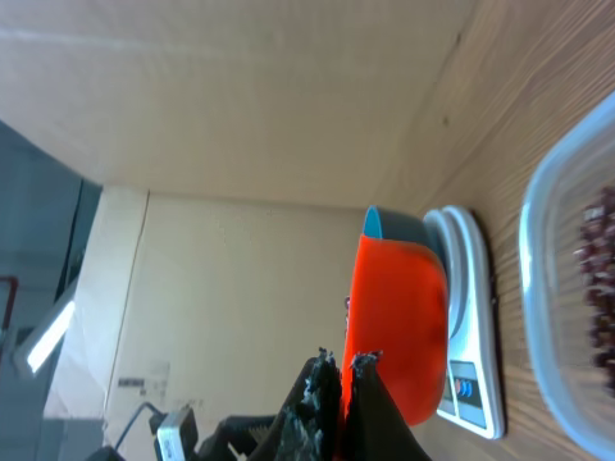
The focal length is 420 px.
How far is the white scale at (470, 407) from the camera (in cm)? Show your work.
Real size ~ 21.3 cm
Edges: (454, 206), (472, 430)
Size in the image = sqrt((472 - 454)**2 + (430 - 206)**2) = 225 px
Distance from the camera = focal length * real size / size in the image = 420 * 21.3 / 225 = 39.8 cm
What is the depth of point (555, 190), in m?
0.174
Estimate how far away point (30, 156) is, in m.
3.141
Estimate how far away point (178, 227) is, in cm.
120.3
